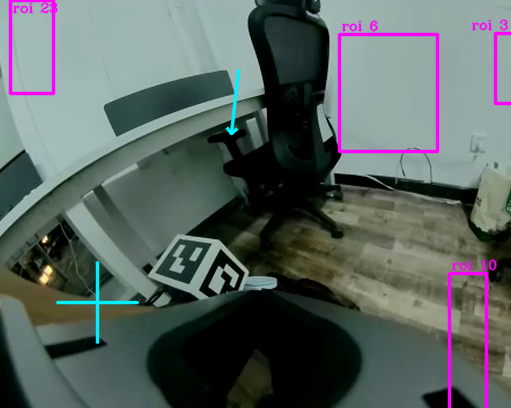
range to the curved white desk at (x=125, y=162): 37.3cm.
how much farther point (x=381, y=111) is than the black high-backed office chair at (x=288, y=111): 16.1cm.
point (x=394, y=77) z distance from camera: 65.4cm.
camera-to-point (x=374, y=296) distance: 55.1cm.
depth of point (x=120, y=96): 77.2cm.
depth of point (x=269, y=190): 153.8cm.
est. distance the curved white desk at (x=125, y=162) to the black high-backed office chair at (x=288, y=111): 58.5cm.
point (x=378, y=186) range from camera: 106.7cm.
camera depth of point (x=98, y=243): 34.7cm.
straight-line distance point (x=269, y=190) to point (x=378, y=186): 86.8cm.
